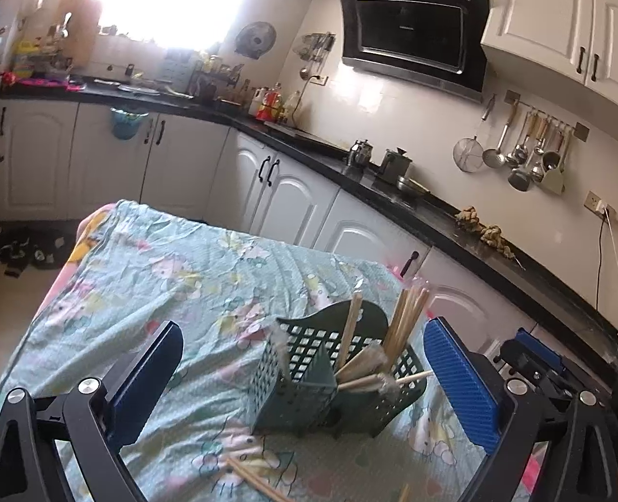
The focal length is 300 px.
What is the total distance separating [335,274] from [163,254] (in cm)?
38.4

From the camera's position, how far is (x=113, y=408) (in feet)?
0.195

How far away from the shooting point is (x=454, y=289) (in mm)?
777

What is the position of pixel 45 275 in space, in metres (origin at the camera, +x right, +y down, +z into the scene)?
(-1.133, 0.114, 0.903)

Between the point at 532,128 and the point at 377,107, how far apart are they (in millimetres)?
859

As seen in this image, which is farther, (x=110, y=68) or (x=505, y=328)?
(x=110, y=68)

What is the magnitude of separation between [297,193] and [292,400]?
0.998 metres

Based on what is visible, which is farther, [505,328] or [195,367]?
[505,328]

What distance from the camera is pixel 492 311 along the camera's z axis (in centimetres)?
69.8

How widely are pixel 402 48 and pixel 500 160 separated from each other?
746mm

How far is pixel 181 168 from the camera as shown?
143.0 centimetres

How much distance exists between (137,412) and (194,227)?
24.15 inches

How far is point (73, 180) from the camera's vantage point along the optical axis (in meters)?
1.045

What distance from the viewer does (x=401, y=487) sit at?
26.9 cm

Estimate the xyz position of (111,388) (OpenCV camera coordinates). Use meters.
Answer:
(-0.056, 0.040, 0.065)

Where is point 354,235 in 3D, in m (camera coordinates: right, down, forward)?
(0.154, -0.052, 1.010)

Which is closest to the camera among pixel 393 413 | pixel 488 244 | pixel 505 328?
pixel 393 413

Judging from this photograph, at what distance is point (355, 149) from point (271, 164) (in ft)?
1.320

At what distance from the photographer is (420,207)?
104.7cm

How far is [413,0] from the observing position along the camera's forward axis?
97.0 centimetres

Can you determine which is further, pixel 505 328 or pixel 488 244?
pixel 488 244

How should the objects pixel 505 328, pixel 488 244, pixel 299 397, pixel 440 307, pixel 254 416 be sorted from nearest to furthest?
pixel 299 397 → pixel 254 416 → pixel 505 328 → pixel 440 307 → pixel 488 244

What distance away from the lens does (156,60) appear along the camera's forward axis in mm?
1398
